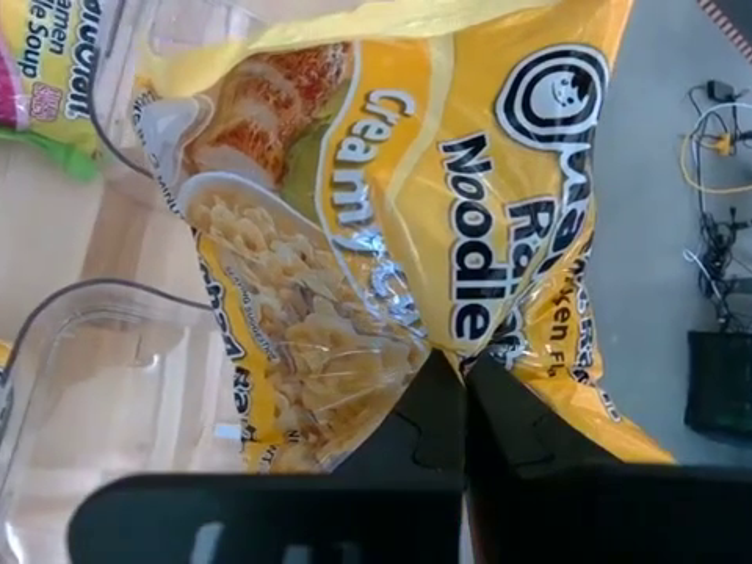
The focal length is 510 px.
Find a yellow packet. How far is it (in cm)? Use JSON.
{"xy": [372, 162], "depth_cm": 9.9}
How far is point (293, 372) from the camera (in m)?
0.118
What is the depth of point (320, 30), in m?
0.106
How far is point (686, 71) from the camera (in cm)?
234.9
